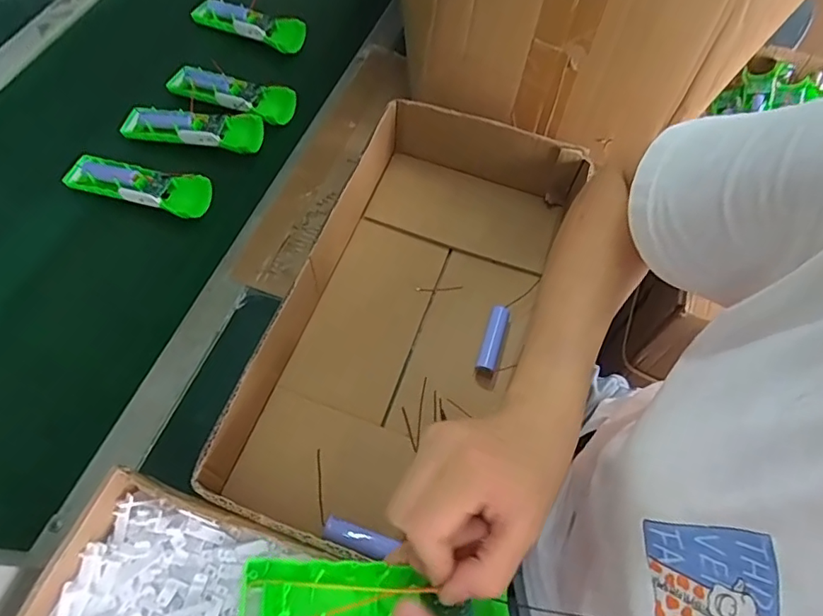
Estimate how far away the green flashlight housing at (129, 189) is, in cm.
56.7
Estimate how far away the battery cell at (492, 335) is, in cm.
49.7
